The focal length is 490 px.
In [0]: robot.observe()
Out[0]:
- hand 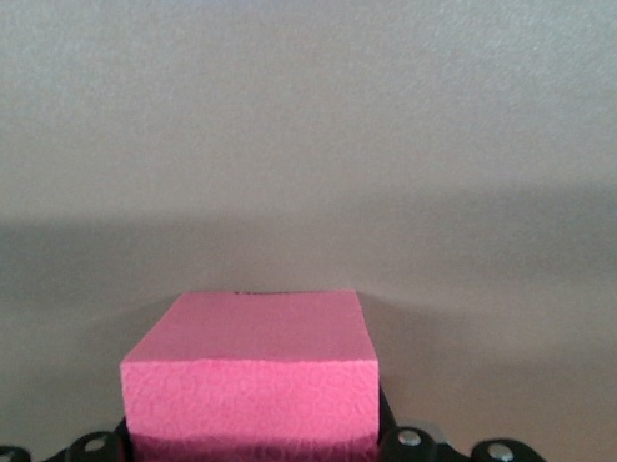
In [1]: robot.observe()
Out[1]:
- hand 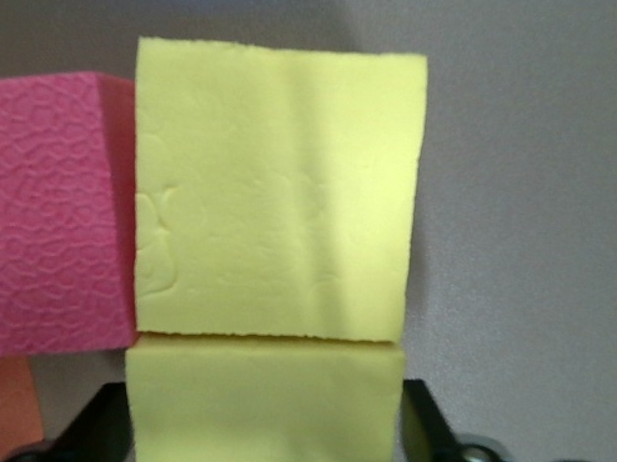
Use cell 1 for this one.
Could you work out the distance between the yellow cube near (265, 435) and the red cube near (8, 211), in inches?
About 3 inches, straight-line.
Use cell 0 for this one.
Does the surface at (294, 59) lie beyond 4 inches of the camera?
Yes.
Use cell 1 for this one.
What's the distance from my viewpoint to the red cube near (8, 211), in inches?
About 4 inches.
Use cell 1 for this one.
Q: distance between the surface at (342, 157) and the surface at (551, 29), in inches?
I'd say 4 inches.
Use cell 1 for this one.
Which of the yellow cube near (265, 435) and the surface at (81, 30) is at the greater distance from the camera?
The surface at (81, 30) sits farther back.
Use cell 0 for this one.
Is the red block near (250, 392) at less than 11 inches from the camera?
Yes.
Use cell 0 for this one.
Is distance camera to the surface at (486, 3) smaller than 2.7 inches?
No.
